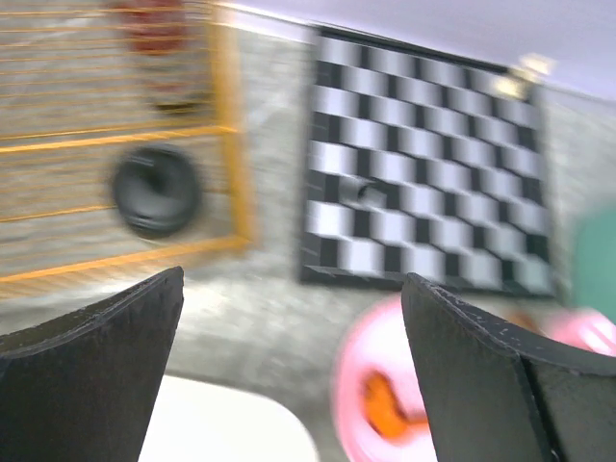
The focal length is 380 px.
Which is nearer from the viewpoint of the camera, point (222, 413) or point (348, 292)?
point (222, 413)

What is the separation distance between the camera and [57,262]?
1.165 ft

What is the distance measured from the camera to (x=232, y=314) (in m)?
0.38

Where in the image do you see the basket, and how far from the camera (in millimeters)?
(115, 144), 391 millimeters

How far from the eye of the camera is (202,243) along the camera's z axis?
38.6 centimetres

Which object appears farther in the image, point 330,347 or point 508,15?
point 508,15

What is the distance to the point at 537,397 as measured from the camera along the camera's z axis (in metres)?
0.06

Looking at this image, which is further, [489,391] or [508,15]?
[508,15]

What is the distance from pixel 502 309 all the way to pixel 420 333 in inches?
14.70

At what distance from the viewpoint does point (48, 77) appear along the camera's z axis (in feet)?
1.29

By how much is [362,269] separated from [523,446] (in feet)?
1.07

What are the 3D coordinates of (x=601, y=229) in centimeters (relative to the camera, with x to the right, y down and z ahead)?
(35.1, -0.5, 44.4)

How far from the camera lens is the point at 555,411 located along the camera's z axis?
5.8 cm

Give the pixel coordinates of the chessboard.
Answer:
[433, 207]

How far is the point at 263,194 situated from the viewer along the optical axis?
0.41m

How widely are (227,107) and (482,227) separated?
0.32 meters

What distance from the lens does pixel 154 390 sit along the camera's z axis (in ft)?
0.40

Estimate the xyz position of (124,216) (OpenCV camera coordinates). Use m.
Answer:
(-0.112, -0.011, 0.231)

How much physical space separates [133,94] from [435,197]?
13.97 inches
